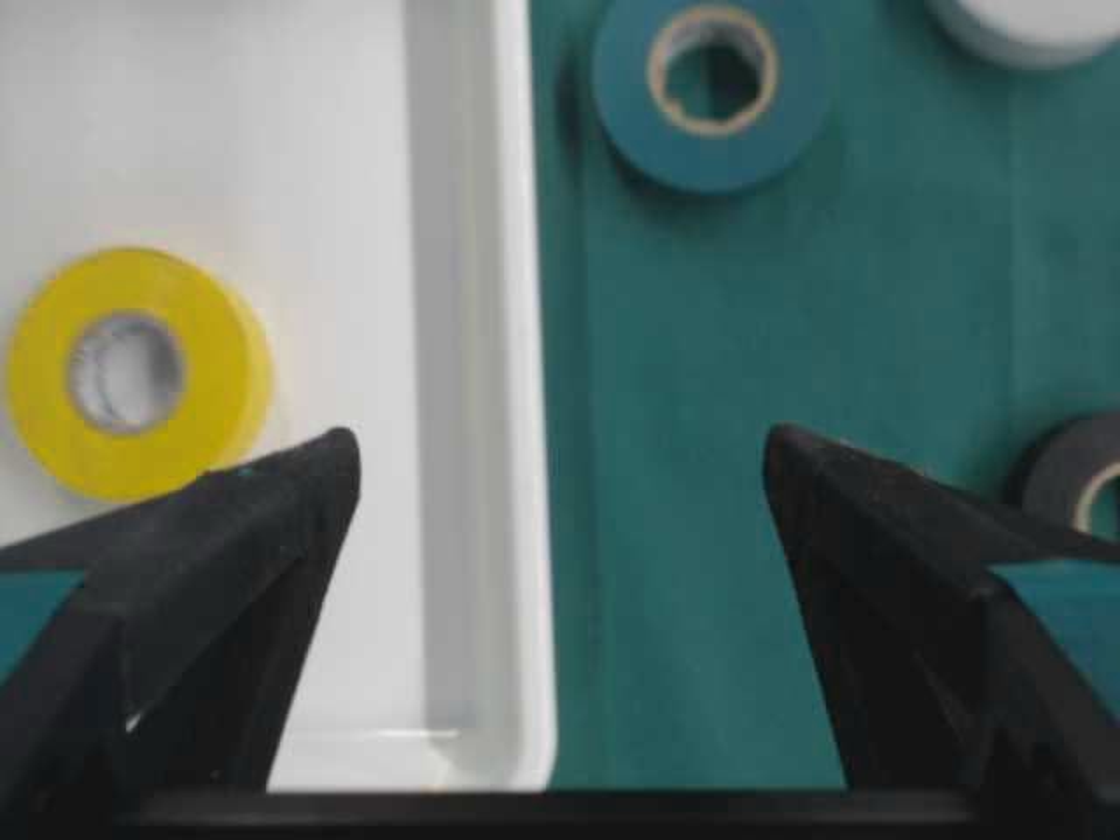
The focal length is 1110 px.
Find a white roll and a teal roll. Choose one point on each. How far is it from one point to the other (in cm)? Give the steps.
White roll: at (1012, 34), depth ~ 32.3 cm
Teal roll: at (690, 153), depth ~ 32.6 cm
Offset across the image ~ 10.0 cm
Depth offset = 32.6 - 32.3 = 0.3 cm
Straight-line distance = sqrt(offset across the image**2 + depth offset**2) = sqrt(10.0**2 + 0.3**2) = 10.0 cm
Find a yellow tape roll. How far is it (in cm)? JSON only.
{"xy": [130, 293], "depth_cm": 32.6}
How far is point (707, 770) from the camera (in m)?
0.33
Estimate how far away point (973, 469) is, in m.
0.33
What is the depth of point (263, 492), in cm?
13.0
